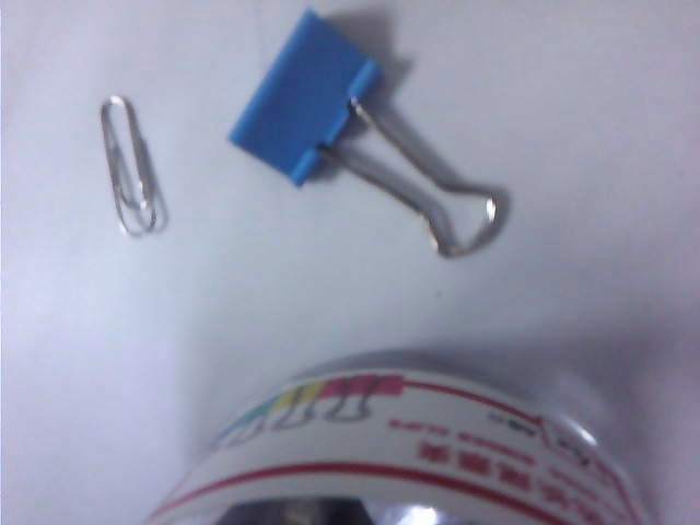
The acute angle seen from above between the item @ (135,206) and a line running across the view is 84 degrees.
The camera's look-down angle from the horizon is 74 degrees.
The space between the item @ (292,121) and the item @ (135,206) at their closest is 2.4 centimetres.
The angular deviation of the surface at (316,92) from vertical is 70 degrees.
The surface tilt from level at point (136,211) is 2 degrees.
